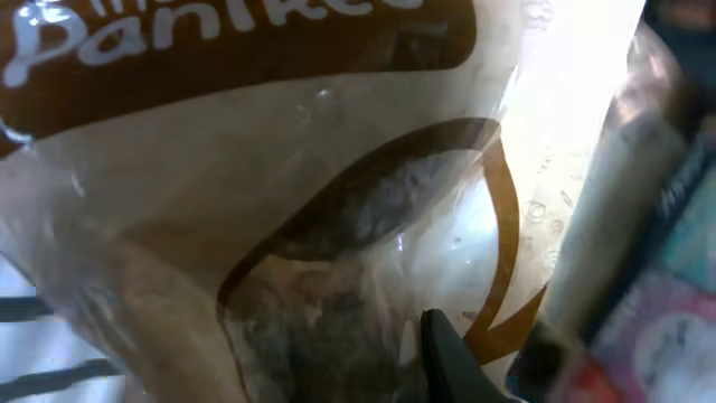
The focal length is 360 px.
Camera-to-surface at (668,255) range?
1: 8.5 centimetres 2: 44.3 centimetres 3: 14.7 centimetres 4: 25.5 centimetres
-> 3
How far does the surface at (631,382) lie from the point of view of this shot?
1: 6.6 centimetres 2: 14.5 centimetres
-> 2
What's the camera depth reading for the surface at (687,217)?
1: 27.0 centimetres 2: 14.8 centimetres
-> 2
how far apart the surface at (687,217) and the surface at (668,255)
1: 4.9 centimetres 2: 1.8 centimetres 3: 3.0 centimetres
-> 2
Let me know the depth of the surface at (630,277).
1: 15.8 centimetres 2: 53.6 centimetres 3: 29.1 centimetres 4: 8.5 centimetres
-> 1
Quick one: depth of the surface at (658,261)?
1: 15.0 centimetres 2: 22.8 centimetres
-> 1
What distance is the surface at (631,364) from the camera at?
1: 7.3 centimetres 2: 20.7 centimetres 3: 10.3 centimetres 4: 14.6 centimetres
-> 4
